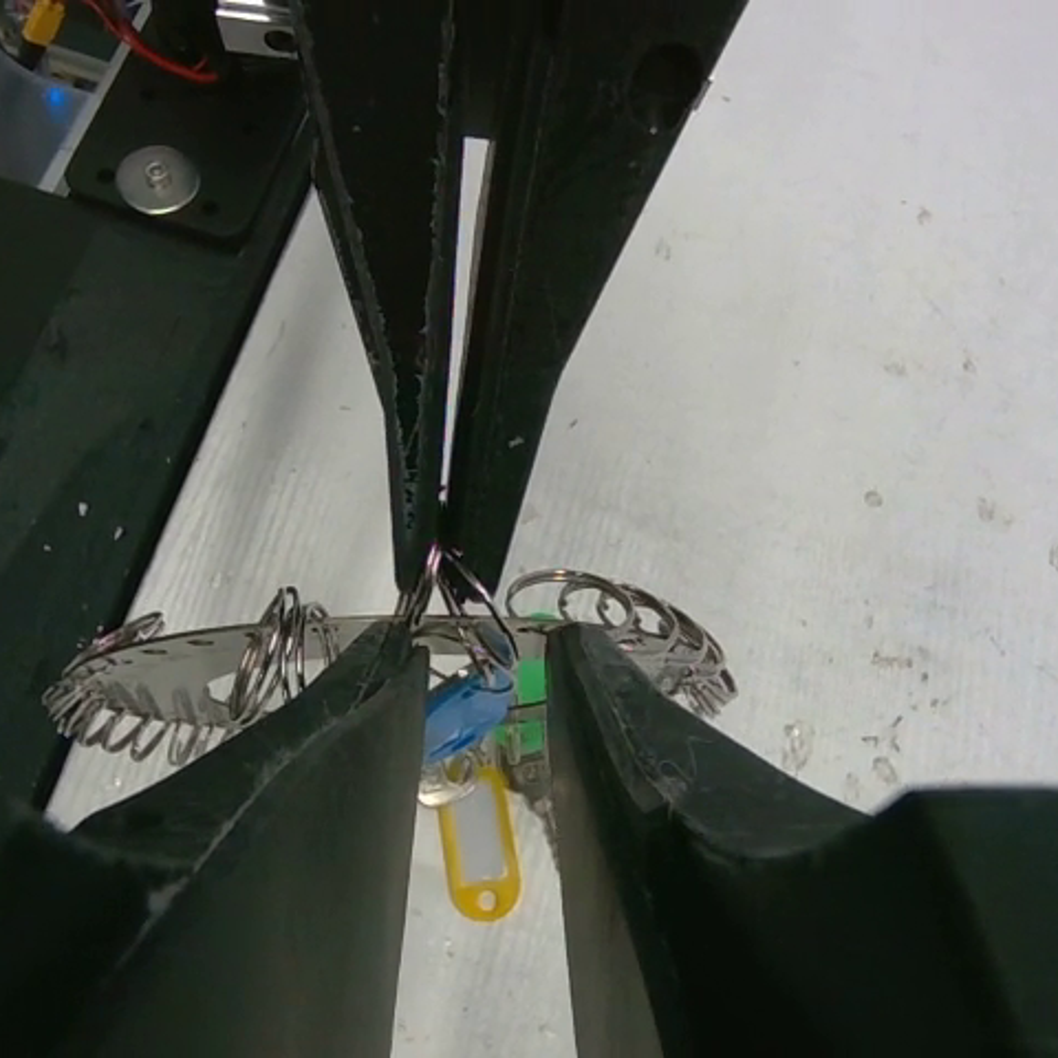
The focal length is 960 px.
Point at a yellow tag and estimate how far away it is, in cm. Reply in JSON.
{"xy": [472, 821], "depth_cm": 30.4}
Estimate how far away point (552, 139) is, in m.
0.106
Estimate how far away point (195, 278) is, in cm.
35.0
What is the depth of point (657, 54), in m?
0.101
